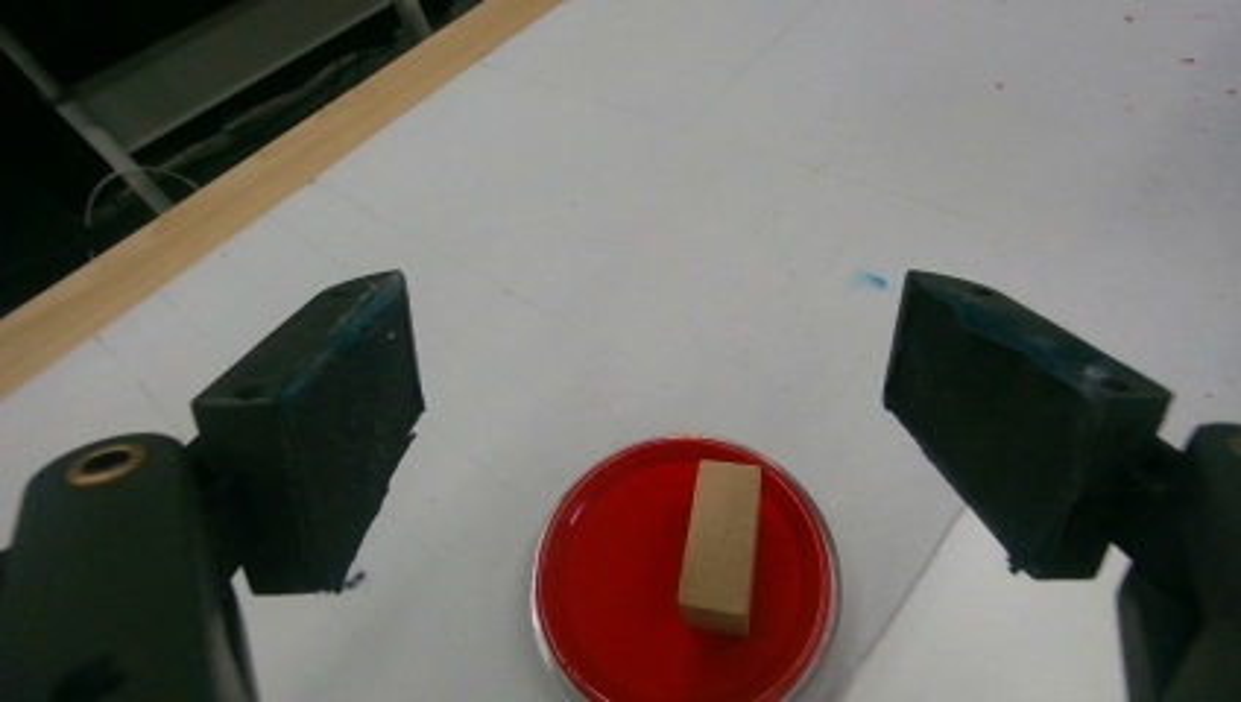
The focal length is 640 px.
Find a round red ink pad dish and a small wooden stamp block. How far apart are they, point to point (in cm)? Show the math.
Round red ink pad dish: at (613, 571), depth ≈ 16.8 cm
Small wooden stamp block: at (718, 545), depth ≈ 14.2 cm
Offset across the image ≈ 2.8 cm
Depth offset = 16.8 - 14.2 = 2.6 cm
Distance = √(offset across the image² + depth offset²) = √(2.8² + 2.6²) = 3.8 cm
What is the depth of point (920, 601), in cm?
16.2
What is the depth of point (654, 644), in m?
0.154
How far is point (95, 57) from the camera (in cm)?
120.6
